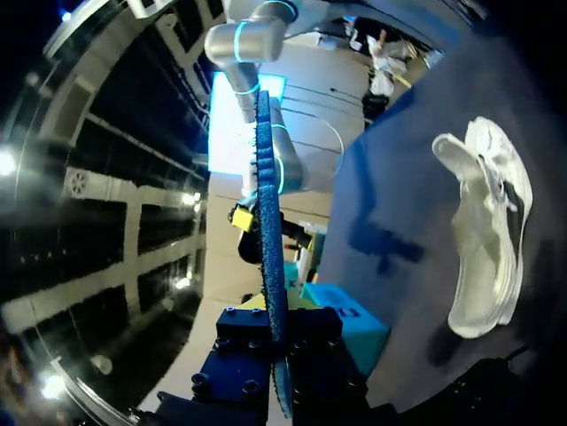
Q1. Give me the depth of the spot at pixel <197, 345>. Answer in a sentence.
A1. From the lens, the spot at pixel <197, 345> is about 184 centimetres away.

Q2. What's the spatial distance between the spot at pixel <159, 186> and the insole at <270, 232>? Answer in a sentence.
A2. The distance from the spot at pixel <159, 186> to the insole at <270, 232> is 504 centimetres.

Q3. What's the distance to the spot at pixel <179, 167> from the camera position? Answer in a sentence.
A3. The spot at pixel <179, 167> is at a depth of 456 centimetres.

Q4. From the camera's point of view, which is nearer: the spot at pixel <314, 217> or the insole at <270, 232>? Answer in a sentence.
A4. Measured from the camera, the closer of the spot at pixel <314, 217> and the insole at <270, 232> is the insole at <270, 232>.

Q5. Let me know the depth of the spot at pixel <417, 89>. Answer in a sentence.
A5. The scene depth at the spot at pixel <417, 89> is 31 centimetres.

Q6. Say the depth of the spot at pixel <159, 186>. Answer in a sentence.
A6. The distance from the camera to the spot at pixel <159, 186> is 398 centimetres.

